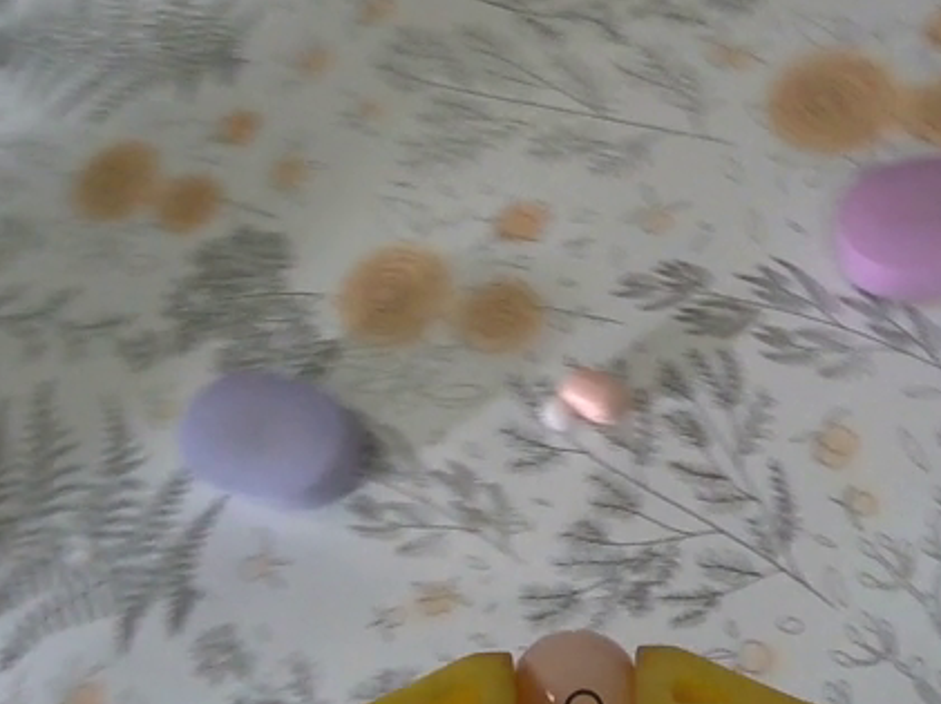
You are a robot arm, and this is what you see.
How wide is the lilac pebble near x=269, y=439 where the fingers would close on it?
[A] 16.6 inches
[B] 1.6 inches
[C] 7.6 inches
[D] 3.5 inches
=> [B]
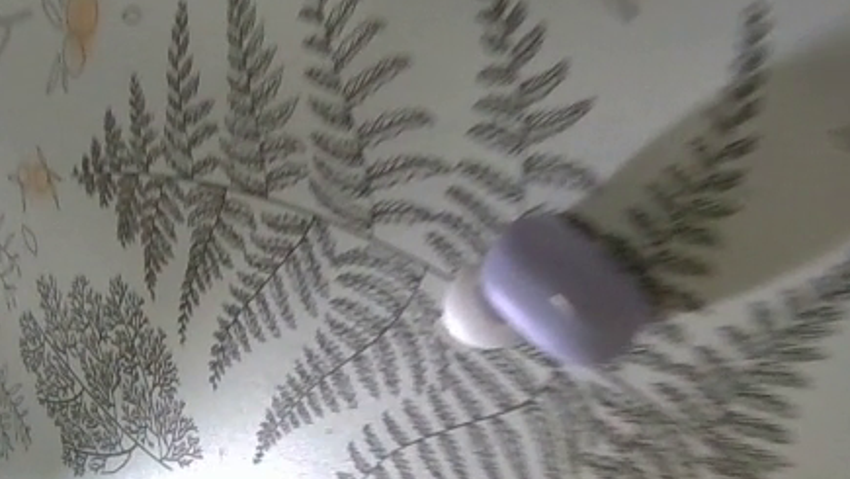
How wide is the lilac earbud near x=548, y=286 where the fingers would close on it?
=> 0.8 inches
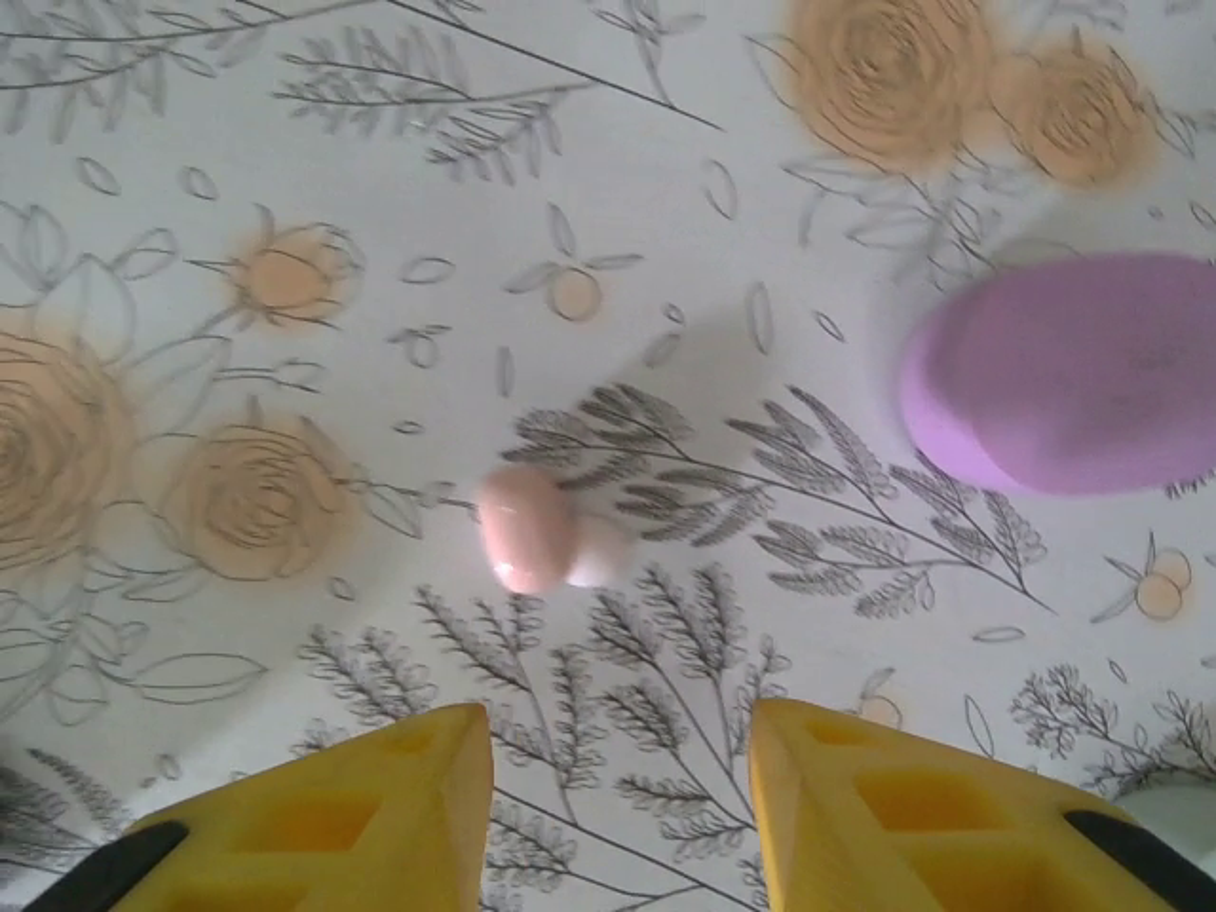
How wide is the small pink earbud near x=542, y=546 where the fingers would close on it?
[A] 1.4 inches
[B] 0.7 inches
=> [B]
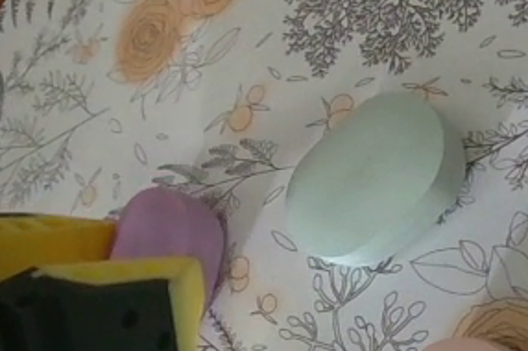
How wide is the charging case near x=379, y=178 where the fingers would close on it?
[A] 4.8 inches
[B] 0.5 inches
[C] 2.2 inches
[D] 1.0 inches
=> [C]
